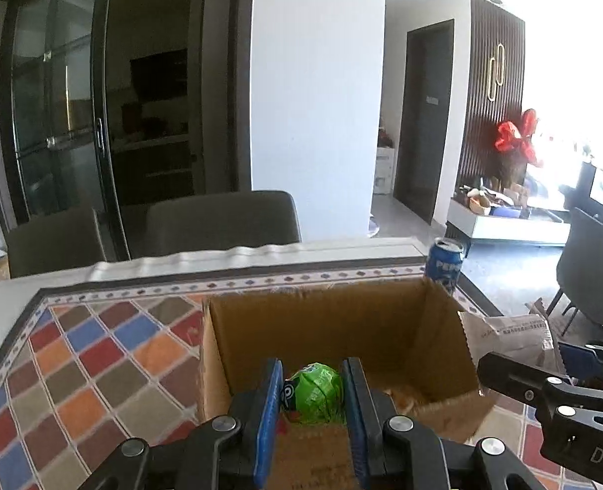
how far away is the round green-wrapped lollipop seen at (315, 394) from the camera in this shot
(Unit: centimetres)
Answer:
9.7 cm
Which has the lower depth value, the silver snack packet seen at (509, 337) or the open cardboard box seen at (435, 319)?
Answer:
The silver snack packet
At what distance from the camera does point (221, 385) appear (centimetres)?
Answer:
25.5 cm
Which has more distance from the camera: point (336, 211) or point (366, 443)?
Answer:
Point (336, 211)
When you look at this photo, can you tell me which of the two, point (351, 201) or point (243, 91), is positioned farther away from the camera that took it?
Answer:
Point (351, 201)
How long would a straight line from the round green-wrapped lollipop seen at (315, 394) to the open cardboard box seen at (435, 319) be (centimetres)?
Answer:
24.5 cm
